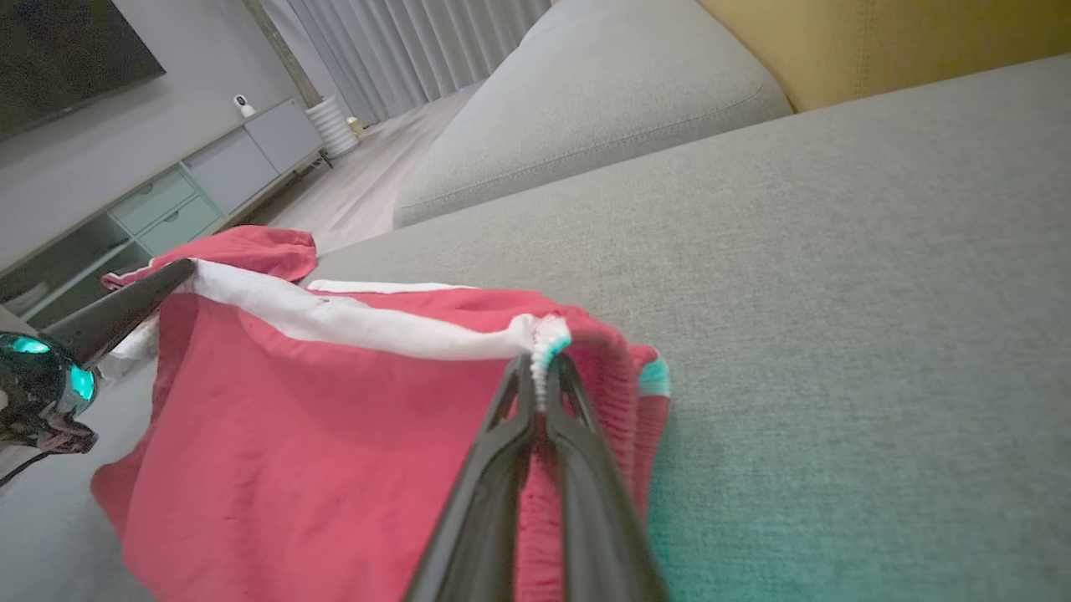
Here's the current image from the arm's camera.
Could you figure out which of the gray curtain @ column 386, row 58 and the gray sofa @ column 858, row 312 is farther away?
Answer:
the gray curtain
